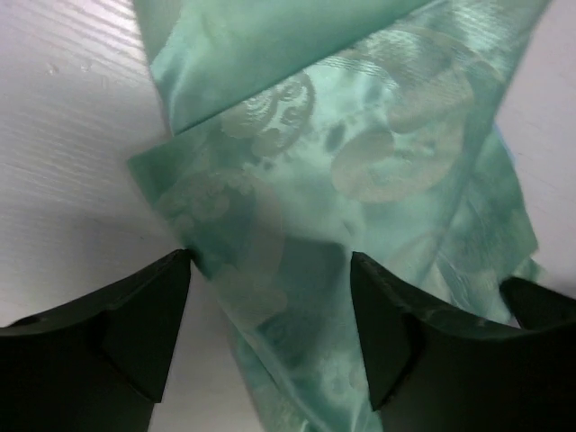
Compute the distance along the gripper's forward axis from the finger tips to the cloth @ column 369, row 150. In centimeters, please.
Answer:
4.6cm
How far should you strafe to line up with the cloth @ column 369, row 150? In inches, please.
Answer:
right by 1.8in
